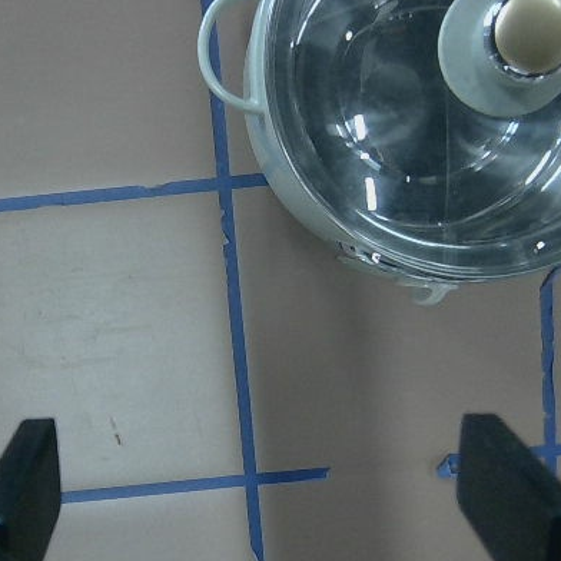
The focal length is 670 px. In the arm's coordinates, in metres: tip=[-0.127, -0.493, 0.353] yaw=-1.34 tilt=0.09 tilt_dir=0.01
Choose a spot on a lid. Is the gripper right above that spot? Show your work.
Lid: at (460, 80)
Where the gripper would land: (226, 266)
Error right in the image ≈ 0.113 m
Error up in the image ≈ 0.109 m
Image right, in the arm's axes = (cos(yaw), sin(yaw)) = (cos(-1.34), sin(-1.34)) = (0.229, -0.973)
Image up, in the arm's axes = (-sin(yaw), cos(yaw)) = (0.973, 0.229)
Move = error right · image right + error up · image up = 0.113 · (0.229, -0.973) + 0.109 · (0.973, 0.229) = (0.132, -0.085) m
Goal = tip + move = (-0.127, -0.493) + (0.132, -0.085) = (0.005, -0.578) m
Length of the move = √(0.132² + (-0.085)²) = 0.157 m
Lined up (within 0.02 m)? 0.157 ≥ 0.02, so no
